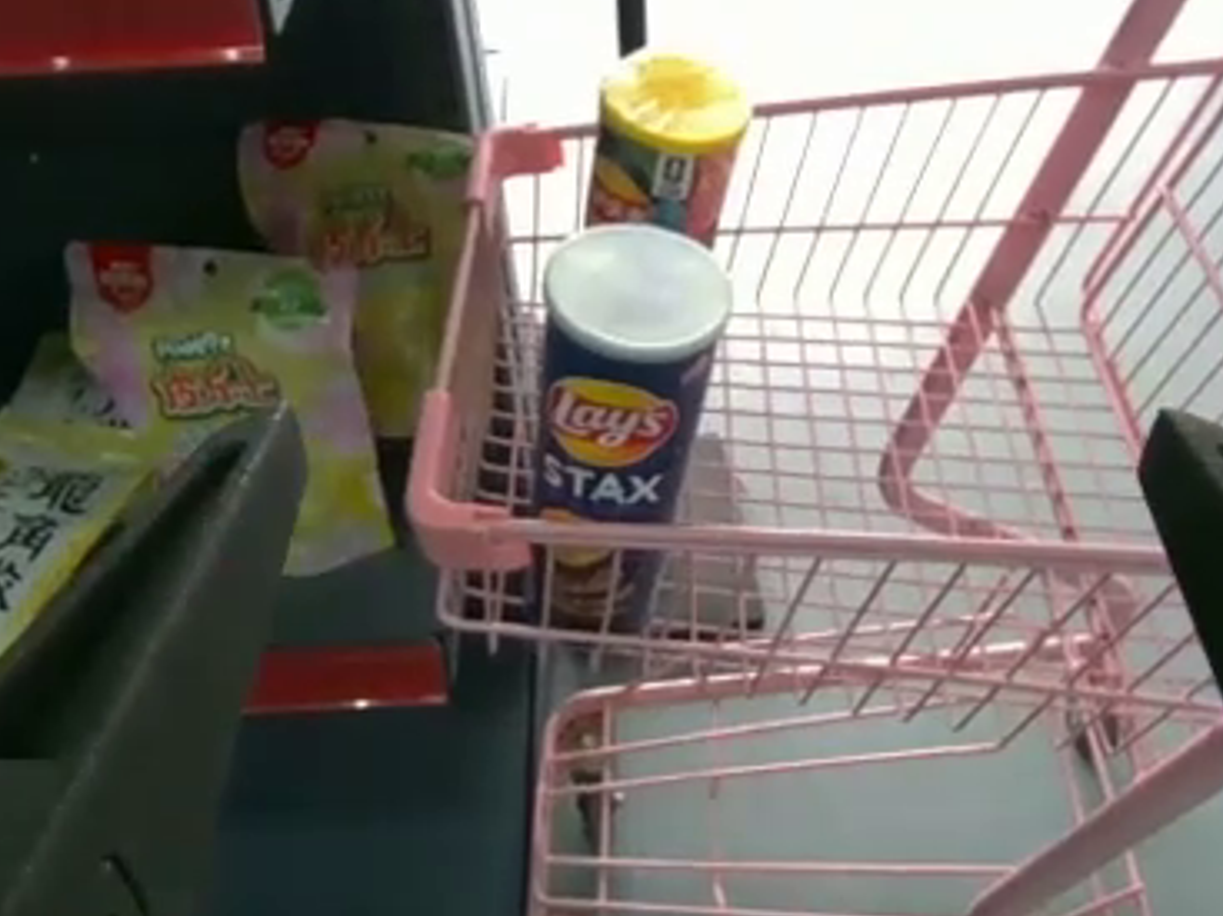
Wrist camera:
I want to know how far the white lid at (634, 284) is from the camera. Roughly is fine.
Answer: 40 centimeters.
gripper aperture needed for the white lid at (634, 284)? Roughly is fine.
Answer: 7 centimeters.
